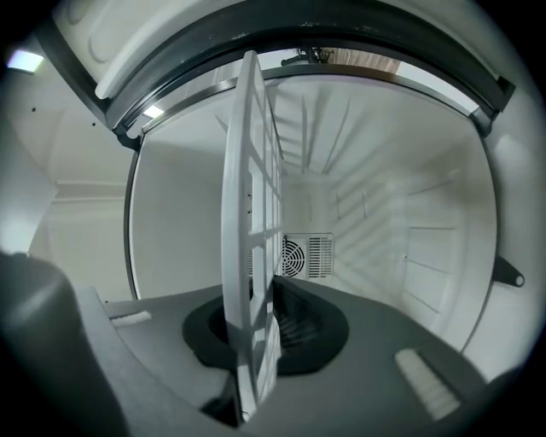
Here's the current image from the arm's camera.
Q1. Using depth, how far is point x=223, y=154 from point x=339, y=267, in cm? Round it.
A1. I get 31 cm.

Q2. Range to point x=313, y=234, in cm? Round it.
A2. Estimated at 26 cm.

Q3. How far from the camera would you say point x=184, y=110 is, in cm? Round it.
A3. 9 cm.

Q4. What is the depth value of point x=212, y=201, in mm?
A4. It's about 249 mm away.

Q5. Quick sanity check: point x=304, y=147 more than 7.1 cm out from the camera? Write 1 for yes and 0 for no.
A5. 1

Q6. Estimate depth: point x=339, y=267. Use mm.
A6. Estimated at 251 mm.

